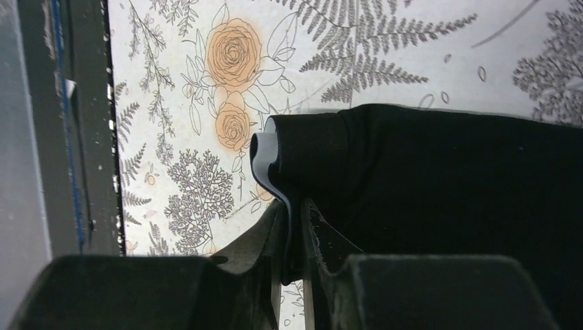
Input: Is the dark cloth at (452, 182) less than 40 millimetres from where the fingers end?
Output: No.
